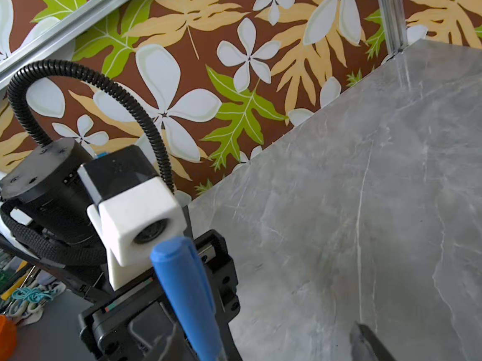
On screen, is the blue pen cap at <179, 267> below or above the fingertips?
above
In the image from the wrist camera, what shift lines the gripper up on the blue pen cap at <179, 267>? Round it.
3 centimetres left and 2 centimetres up
